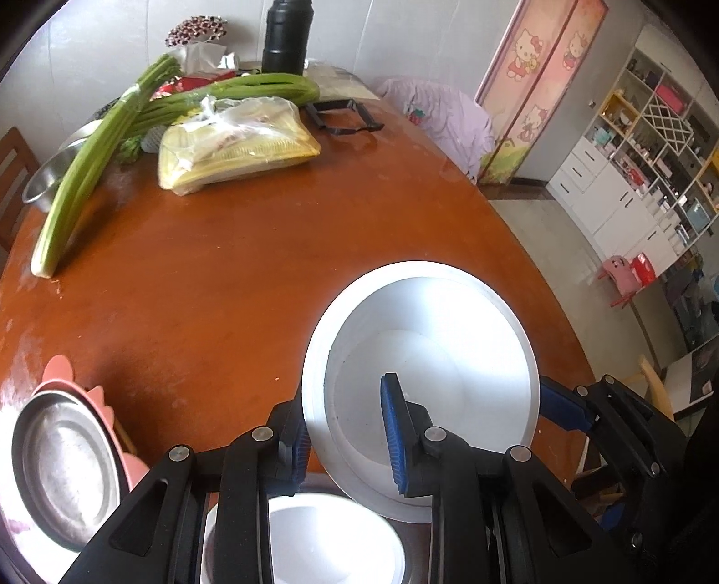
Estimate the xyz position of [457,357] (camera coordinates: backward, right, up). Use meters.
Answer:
(-0.144, 0.053, -0.035)

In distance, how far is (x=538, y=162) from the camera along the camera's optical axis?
198.9 centimetres

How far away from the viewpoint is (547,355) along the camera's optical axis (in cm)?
28.1

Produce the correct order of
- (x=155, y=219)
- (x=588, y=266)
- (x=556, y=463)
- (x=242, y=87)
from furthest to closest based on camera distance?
(x=588, y=266)
(x=242, y=87)
(x=155, y=219)
(x=556, y=463)

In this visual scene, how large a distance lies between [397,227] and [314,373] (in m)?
0.268

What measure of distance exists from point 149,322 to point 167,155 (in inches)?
8.56

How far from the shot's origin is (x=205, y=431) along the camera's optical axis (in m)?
0.171

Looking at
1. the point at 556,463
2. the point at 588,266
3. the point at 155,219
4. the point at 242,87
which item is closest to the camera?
the point at 556,463

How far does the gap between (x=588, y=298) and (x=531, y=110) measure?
4.810ft

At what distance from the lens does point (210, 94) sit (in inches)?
12.92

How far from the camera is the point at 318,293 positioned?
25.8 centimetres

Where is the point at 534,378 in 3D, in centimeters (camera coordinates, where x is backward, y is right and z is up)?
(-10.8, 8.2, -3.9)

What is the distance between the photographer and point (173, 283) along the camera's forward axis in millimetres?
229

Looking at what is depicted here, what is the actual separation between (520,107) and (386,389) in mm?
2053

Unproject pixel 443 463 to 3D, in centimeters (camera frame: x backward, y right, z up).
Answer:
(-6.2, 2.3, -4.5)

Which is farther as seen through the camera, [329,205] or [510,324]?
[329,205]

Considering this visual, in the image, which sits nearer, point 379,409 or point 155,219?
point 379,409

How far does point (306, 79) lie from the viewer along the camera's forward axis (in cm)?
44.4

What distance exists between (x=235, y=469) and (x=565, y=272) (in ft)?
7.604

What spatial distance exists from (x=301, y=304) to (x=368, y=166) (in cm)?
25.7

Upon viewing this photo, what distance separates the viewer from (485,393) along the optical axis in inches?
5.02

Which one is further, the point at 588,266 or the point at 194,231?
the point at 588,266

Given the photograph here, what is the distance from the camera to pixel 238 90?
13.94 inches
